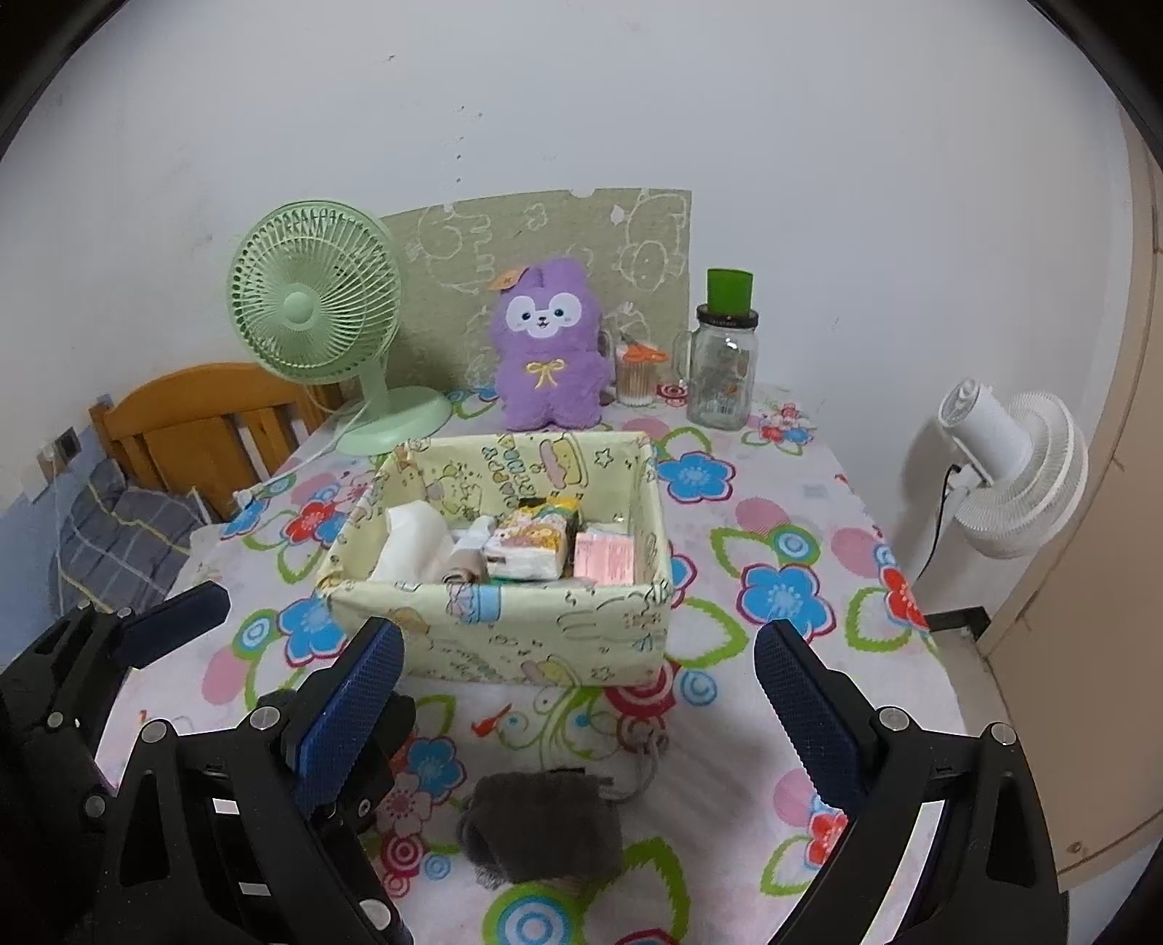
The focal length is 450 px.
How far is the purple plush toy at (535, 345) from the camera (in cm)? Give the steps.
Physical size: about 12.3 cm
Opposite edges: (496, 349), (597, 340)
Size in the image = sqrt((597 - 496)^2 + (349 - 340)^2) = 101 px
Distance from the camera = focal length * physical size / size in the image = 450 * 12.3 / 101 = 54.8 cm
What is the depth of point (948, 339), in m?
0.514
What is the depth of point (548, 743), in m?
0.236
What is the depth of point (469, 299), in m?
0.575
